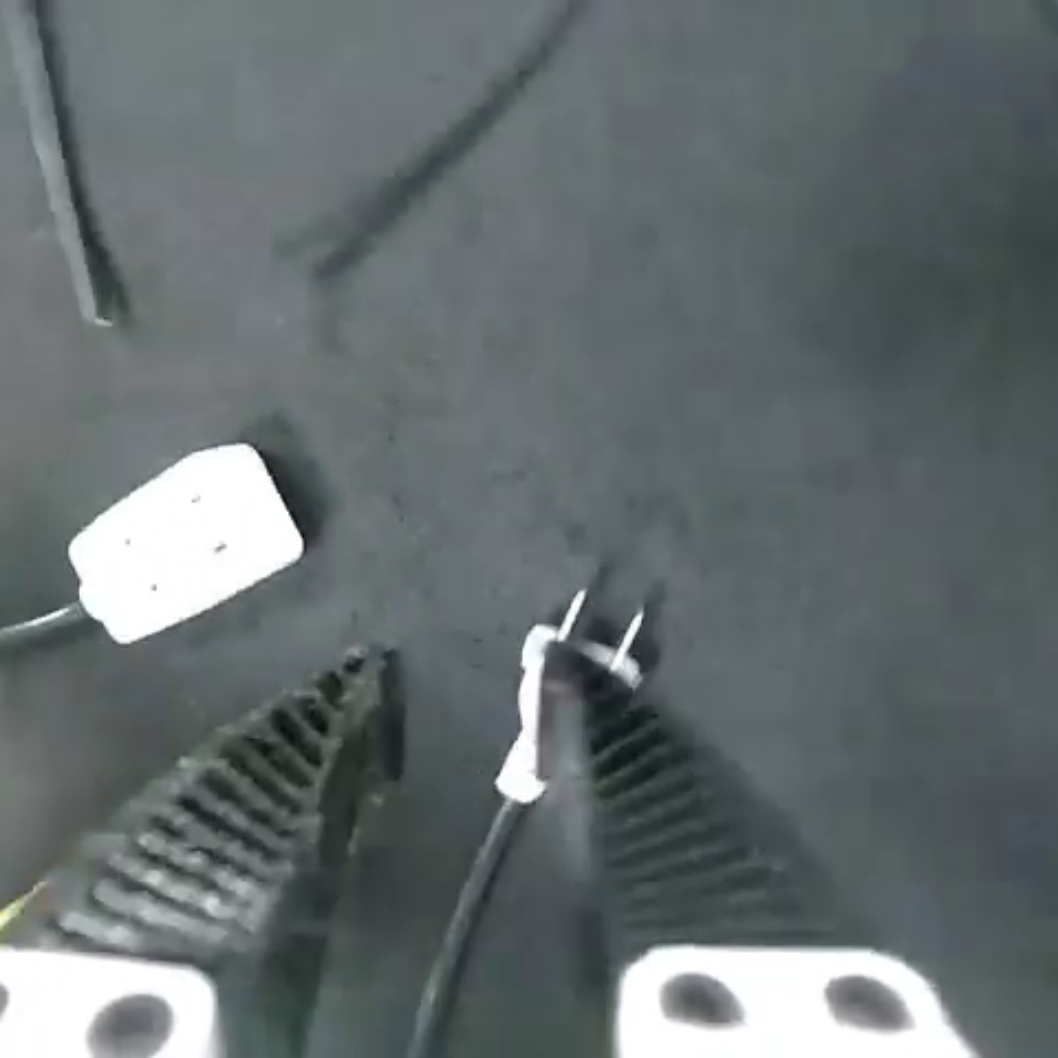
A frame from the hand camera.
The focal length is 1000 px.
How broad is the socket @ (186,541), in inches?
It's about 1.3 in across.
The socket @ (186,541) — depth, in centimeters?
23.3 cm or so.
